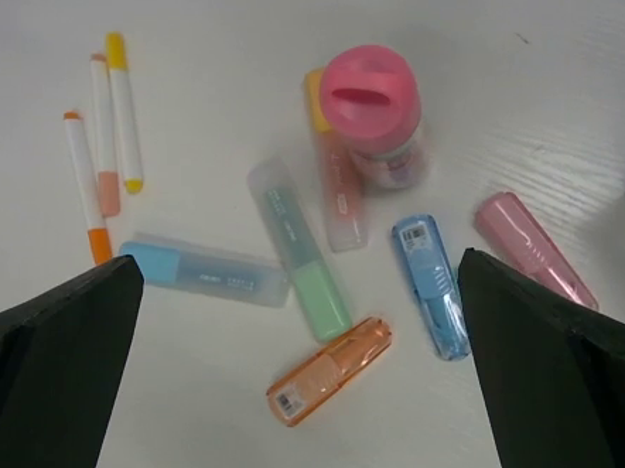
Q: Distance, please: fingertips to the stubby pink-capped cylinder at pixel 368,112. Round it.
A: 10 centimeters.
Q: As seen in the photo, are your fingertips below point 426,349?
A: No.
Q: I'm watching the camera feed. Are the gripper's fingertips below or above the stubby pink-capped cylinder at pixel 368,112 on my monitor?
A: Below.
